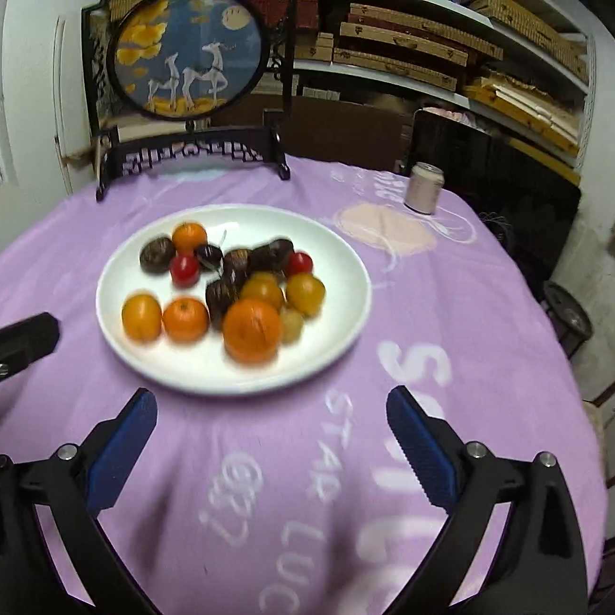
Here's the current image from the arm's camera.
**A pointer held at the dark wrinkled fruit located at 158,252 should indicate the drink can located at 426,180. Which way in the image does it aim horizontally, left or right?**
right

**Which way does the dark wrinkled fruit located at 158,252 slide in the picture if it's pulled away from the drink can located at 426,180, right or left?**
left

